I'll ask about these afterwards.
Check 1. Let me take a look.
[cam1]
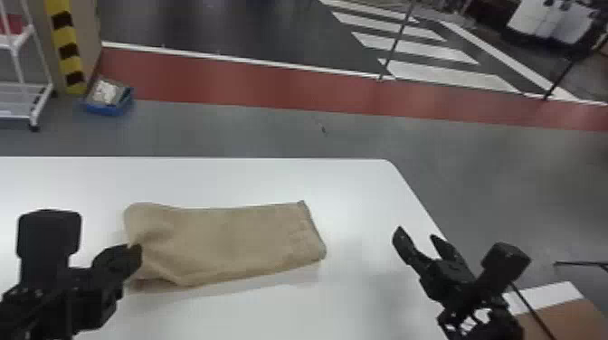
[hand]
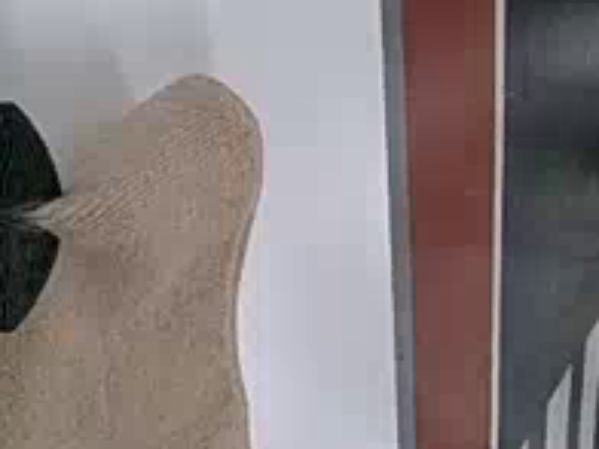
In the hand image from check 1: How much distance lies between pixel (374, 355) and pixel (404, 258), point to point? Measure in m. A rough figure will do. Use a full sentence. distance from pixel (374, 355) to pixel (404, 258) is roughly 2.1 m
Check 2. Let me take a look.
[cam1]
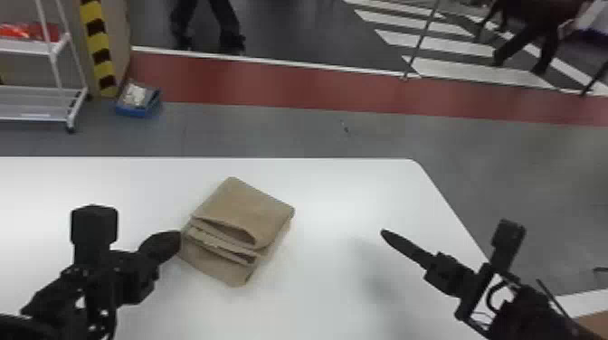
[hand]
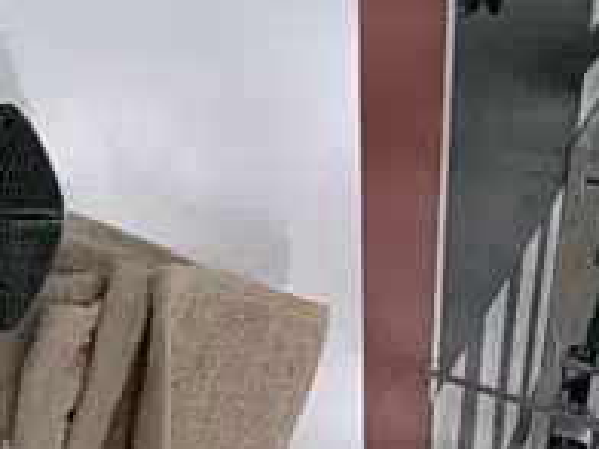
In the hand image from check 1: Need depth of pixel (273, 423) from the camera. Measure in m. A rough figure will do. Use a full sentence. Pixel (273, 423) lies at roughly 0.4 m from the camera.
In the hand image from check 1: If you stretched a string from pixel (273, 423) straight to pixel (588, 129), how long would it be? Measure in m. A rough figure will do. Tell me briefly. Straight-line distance, pixel (273, 423) to pixel (588, 129): 4.5 m.
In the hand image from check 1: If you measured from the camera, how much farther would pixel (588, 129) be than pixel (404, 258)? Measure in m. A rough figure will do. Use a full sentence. From the viewpoint, pixel (588, 129) is farther than pixel (404, 258) by approximately 1.8 m.
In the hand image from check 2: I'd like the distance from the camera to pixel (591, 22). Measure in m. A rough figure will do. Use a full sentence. Seen from the camera, pixel (591, 22) lies at a depth of 6.0 m.
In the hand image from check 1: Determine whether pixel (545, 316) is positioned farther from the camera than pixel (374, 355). yep
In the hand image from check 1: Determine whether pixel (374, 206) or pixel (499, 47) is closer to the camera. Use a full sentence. In the comparison between pixel (374, 206) and pixel (499, 47), the closer to the camera is pixel (374, 206).
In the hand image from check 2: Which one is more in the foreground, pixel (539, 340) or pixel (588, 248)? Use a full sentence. Pixel (539, 340) and pixel (588, 248) differ in depth, and the closer of them is pixel (539, 340).
